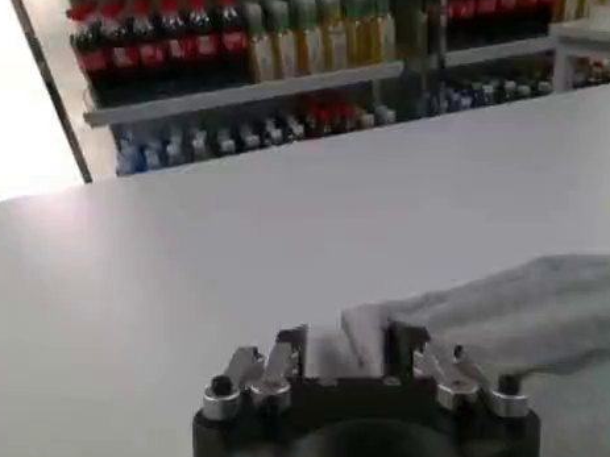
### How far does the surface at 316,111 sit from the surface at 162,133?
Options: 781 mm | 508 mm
508 mm

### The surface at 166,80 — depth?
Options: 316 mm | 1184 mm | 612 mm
1184 mm

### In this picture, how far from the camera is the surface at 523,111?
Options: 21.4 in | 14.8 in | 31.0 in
21.4 in

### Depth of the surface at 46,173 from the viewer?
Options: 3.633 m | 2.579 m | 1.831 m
1.831 m

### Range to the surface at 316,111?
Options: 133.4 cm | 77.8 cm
133.4 cm

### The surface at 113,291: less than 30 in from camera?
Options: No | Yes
Yes

